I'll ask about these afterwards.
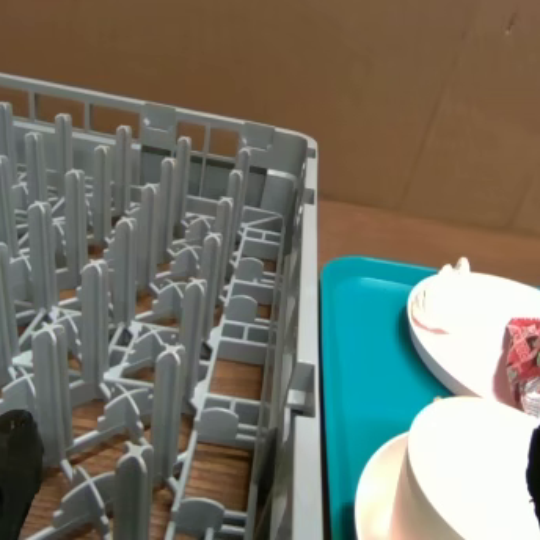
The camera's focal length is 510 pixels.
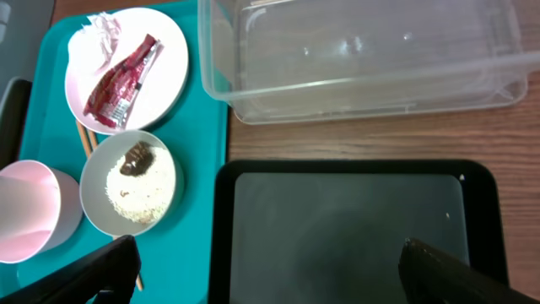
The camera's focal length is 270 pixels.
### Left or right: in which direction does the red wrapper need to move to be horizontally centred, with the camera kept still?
Right.

